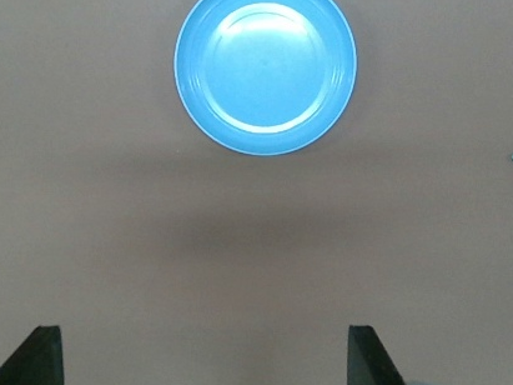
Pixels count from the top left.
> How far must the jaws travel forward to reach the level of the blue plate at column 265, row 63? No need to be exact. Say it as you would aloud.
Thirty-nine centimetres.
